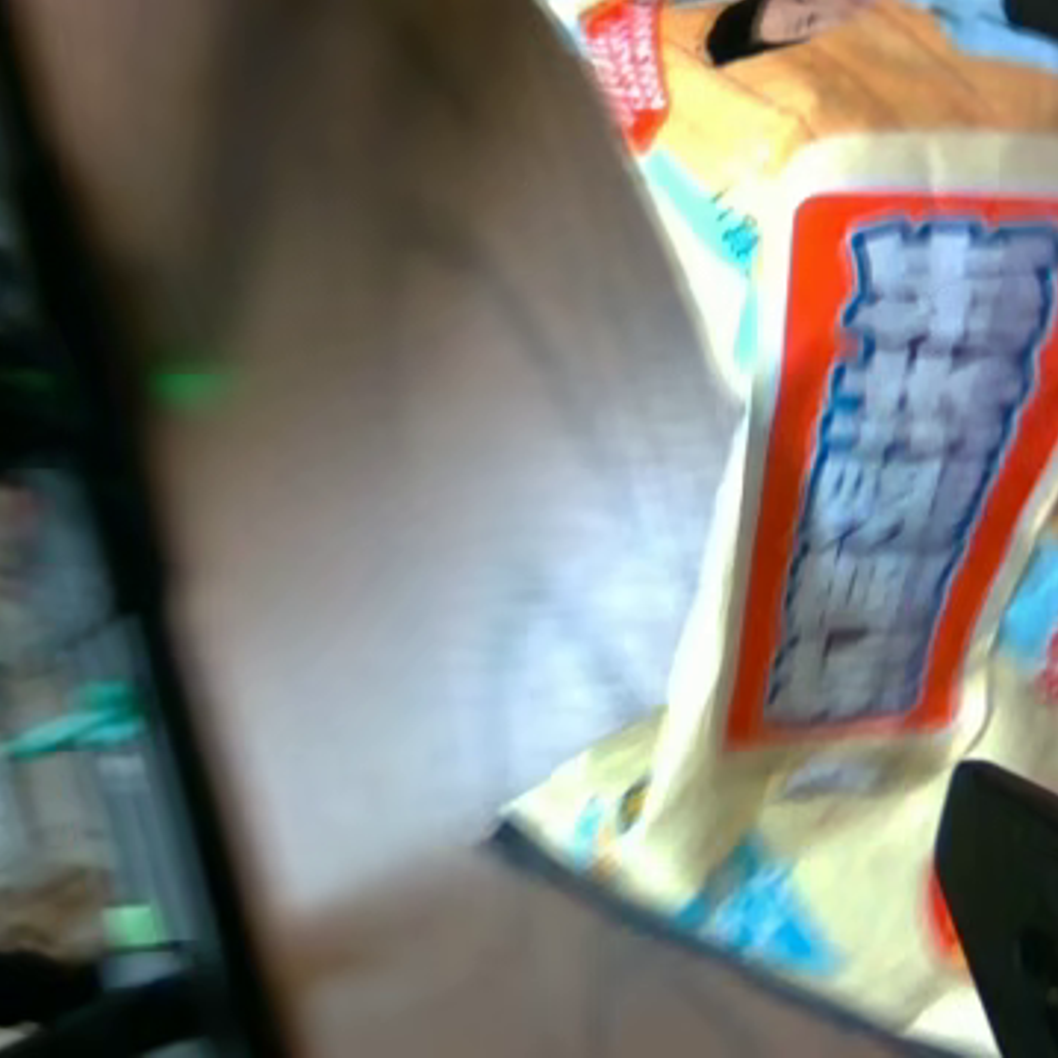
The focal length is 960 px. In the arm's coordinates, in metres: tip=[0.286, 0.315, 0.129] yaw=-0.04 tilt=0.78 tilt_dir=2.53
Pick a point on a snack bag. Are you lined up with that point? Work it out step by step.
Snack bag: at (1027, 272)
Going straight down, the gripper lands at: (702, 744)
Gap right in the picture ≈ 0.039 m
Gap up in the picture ≈ 0.068 m
Picture right, in the arm's axes = (cos(yaw), sin(yaw)) = (cos(-0.04), sin(-0.04)) = (0.999, -0.040)
Picture up, in the arm's axes = (-sin(yaw), cos(yaw)) = (0.040, 0.999)
Move = gap right × picture right + gap up × picture up = 0.039 × (0.999, -0.040) + 0.068 × (0.040, 0.999) = (0.042, 0.066) m
Target = tip + move = (0.286, 0.315) + (0.042, 0.066) = (0.328, 0.381) m
Distance to move = √(0.042² + 0.066²) = 0.078 m
Lined up (within 0.02 m)? 0.078 ≥ 0.02, so no
